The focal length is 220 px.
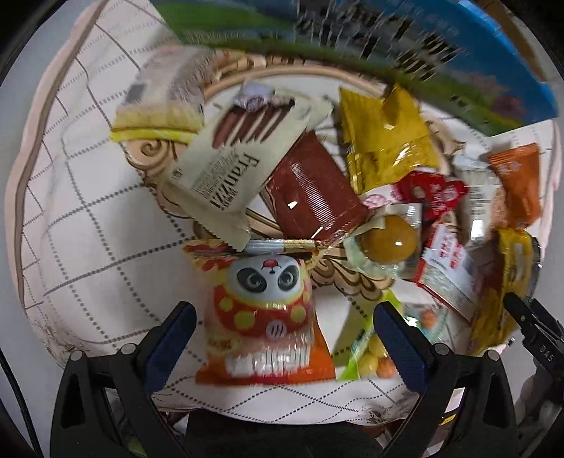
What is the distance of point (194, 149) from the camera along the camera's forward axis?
0.131 meters

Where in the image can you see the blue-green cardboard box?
(352,36)

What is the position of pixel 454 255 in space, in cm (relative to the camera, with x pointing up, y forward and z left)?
(-1.5, 14.8, -15.1)

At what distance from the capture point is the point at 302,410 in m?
0.162

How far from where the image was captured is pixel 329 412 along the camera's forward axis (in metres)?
0.166

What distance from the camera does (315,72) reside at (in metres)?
0.133

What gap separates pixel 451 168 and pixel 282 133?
15.0 cm

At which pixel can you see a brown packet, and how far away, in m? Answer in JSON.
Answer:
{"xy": [314, 191], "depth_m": 0.141}

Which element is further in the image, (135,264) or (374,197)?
(374,197)

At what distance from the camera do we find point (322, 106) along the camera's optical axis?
0.134 metres

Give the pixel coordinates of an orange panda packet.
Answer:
[263,317]

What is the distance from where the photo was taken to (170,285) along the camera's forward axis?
13.1cm

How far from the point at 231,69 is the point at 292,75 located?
4.9cm

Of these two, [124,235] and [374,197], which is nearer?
[124,235]

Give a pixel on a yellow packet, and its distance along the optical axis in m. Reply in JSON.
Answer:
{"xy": [384, 140], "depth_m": 0.133}

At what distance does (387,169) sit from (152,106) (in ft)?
0.616

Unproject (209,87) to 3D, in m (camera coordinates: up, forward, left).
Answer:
(0.117, 0.131, 0.057)

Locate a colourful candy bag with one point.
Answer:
(373, 349)

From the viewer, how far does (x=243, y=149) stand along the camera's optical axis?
0.134 metres

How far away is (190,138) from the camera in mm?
131

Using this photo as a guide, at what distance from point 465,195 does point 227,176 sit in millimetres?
197

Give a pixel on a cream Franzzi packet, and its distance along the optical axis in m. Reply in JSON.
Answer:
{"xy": [232, 158], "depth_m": 0.133}
